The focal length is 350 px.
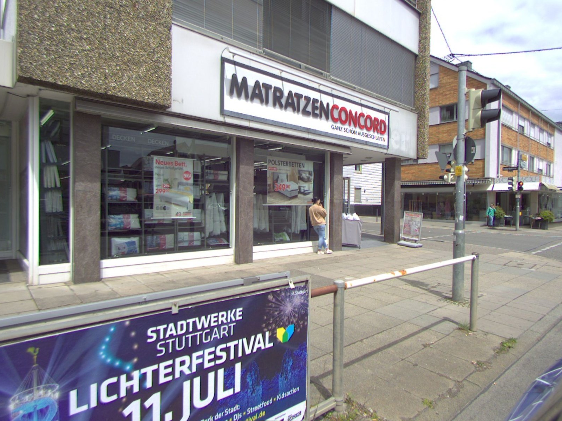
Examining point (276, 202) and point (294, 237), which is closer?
point (276, 202)

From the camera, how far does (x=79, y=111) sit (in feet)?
17.9

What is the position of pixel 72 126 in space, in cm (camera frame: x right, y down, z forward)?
(-339, -132, 552)

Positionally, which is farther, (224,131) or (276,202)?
(276,202)

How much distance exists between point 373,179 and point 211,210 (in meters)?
30.4

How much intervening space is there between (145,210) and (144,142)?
1391 mm

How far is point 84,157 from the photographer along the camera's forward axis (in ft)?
18.1

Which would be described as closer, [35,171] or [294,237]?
[35,171]

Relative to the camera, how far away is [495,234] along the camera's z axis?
17.6m

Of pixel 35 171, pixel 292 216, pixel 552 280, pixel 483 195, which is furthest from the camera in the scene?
pixel 483 195

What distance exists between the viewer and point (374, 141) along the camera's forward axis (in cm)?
1041

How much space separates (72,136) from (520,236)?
1851cm

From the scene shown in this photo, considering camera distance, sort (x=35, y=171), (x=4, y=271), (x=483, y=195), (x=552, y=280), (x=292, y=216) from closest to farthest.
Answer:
1. (x=35, y=171)
2. (x=4, y=271)
3. (x=552, y=280)
4. (x=292, y=216)
5. (x=483, y=195)

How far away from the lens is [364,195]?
1399 inches

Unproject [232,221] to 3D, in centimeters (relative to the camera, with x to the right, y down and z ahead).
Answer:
(-111, 25, 787)

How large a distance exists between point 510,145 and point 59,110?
30.8 metres

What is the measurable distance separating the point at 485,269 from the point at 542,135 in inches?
1258

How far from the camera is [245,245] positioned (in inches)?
304

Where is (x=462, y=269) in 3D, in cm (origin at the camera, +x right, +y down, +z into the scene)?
(408, 128, 804)

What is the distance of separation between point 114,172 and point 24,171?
1244cm

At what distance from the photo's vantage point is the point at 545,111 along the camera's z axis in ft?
106

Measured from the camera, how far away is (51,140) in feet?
20.3

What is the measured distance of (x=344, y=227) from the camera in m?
10.8
